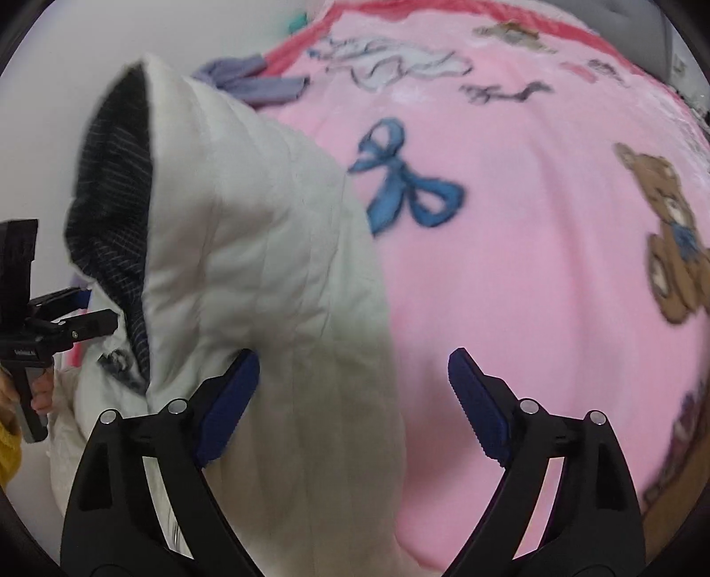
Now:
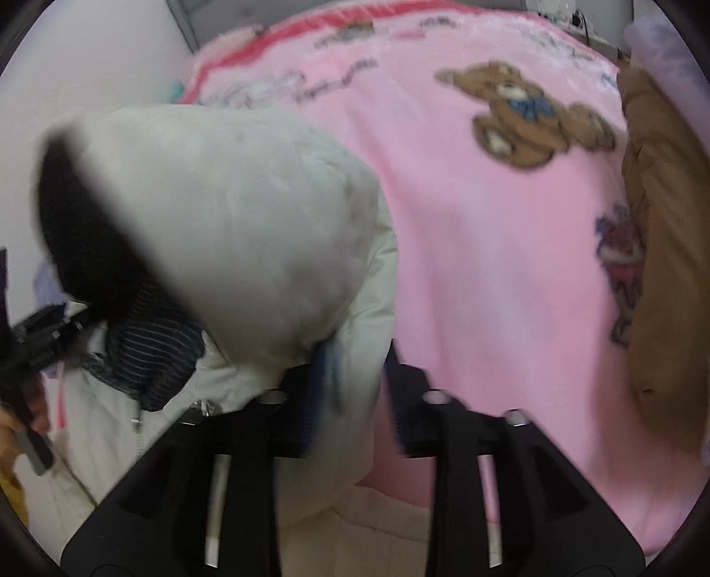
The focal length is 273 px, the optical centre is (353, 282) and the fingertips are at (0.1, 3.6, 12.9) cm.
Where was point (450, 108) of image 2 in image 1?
[630, 207]
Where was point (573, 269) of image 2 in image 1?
[655, 433]
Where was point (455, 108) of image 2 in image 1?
[634, 208]
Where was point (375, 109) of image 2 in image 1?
[566, 164]
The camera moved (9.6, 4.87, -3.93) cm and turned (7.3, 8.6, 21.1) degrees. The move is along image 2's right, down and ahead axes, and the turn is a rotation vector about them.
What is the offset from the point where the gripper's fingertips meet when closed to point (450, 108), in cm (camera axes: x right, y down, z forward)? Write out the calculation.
In image 1: (630, 207)
Lens distortion: too large to triangulate
Depth ≈ 23.2 cm
Right of the camera ≈ 10.2 cm
Down from the camera ≈ -18.3 cm
Offset = (right, down, depth) - fingertips = (10.2, -18.3, 23.2) - (0.1, 3.6, 12.9) = (10.1, -21.9, 10.3) cm
If I closed now, would that point be between the fingertips? no
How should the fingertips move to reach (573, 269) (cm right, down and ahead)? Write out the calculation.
In image 1: (655, 433)
Lens distortion: too large to triangulate
Depth ≈ 13.6 cm
Right of the camera ≈ 14.6 cm
Down from the camera ≈ -0.8 cm
Offset = (right, down, depth) - fingertips = (14.6, -0.8, 13.6) - (0.1, 3.6, 12.9) = (14.5, -4.4, 0.7) cm
If I closed now, would that point be between the fingertips? no
